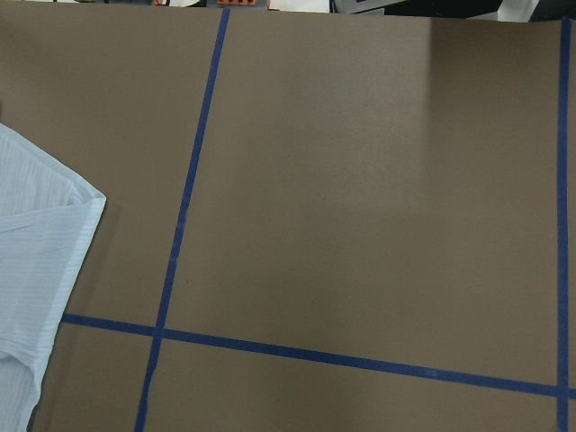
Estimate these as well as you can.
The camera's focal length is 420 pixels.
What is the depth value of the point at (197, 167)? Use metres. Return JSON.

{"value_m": 0.481}

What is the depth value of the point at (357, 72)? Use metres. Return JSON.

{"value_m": 0.489}

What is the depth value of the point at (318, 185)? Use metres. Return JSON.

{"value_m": 0.461}

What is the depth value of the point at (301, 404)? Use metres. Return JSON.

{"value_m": 0.408}

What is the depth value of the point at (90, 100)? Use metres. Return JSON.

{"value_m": 0.518}

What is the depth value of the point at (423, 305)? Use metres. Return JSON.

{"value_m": 0.419}

